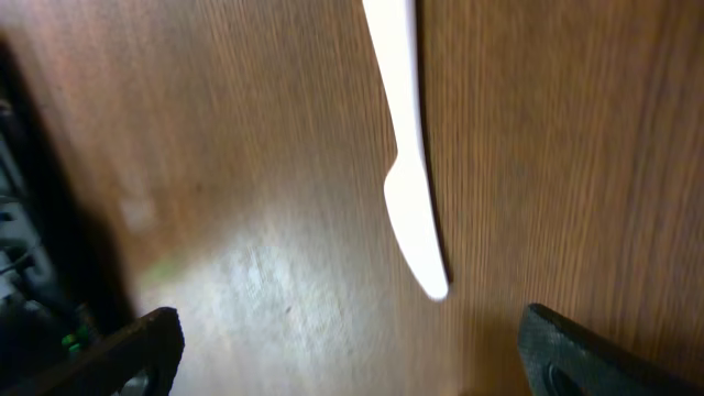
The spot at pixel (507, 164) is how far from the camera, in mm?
165 mm
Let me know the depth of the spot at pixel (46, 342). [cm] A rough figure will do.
23 cm
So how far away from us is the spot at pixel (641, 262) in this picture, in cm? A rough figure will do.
17 cm
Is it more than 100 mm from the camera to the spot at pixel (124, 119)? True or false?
true
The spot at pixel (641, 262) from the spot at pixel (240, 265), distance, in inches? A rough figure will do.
9 in
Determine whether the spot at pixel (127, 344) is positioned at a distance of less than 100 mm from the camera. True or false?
true
